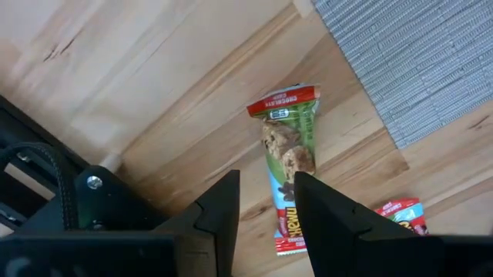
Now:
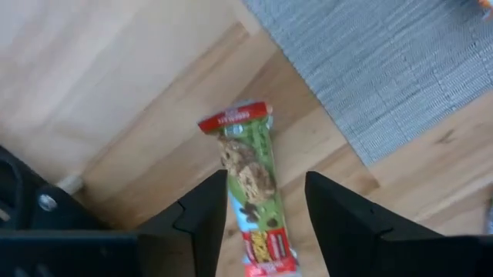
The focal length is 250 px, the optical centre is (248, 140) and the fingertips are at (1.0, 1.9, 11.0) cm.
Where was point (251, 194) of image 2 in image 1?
[292, 175]
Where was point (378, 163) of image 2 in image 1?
[411, 146]
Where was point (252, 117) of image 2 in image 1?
[299, 101]
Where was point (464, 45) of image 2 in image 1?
out of view
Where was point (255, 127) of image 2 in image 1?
[301, 111]
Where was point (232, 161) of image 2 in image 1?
[276, 143]
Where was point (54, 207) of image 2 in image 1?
[99, 185]
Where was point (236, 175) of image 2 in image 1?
[278, 157]
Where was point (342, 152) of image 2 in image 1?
[378, 135]
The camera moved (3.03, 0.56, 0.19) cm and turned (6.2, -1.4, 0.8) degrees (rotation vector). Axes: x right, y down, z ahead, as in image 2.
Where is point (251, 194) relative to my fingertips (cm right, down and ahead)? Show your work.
Match in image 1: (292, 175)
Lens distortion: small
Corrected for the turn = (292, 175) rotated by (-6.2, 1.4, -0.8) degrees = (300, 203)
Parallax in x = 300 − 251 = 49 px
Pixels from centre = 300 − 248 = 52 px
Depth = (focal length × move right − pixels from centre × move ahead) ÷ parallax = (250 × 3.03 − 52 × 0.19) ÷ 49 = (757.5 − 9.88) ÷ 49 = 747.62 ÷ 49 = 15.3 cm
Right of the camera = (x − centre x) × depth ÷ focal length = (251 − 248) × 15.3 ÷ 250 = 0.2 cm
Down from the camera = (y − centre y) × depth ÷ focal length = (194 − 140) × 15.3 ÷ 250 = 3.3 cm
Offset = (right, down, depth) − fingertips = (0.2, 3.3, 15.3) − (1.0, 1.9, 11.0) = (-0.8, 1.4, 4.3) cm
Would the fingertips close on that exact spot? no
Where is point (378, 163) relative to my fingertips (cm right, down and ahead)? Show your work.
Match in image 1: (411, 146)
Lens distortion: small
Corrected for the turn = (411, 146) rotated by (-6.2, 1.4, -0.8) degrees = (421, 171)
Parallax in x = 421 − 378 = 43 px
Pixels from centre = 421 − 248 = 173 px
Depth = (focal length × move right − pixels from centre × move ahead) ÷ parallax = (250 × 3.03 − 173 × 0.19) ÷ 43 = (757.5 − 32.87) ÷ 43 = 724.63 ÷ 43 = 16.9 cm
Right of the camera = (x − centre x) × depth ÷ focal length = (378 − 248) × 16.9 ÷ 250 = 8.8 cm
Down from the camera = (y − centre y) × depth ÷ focal length = (163 − 140) × 16.9 ÷ 250 = 1.6 cm
Offset = (right, down, depth) − fingertips = (8.8, 1.6, 16.9) − (1.0, 1.9, 11.0) = (7.8, -0.3, 5.9) cm
Would the fingertips close on that exact spot? no
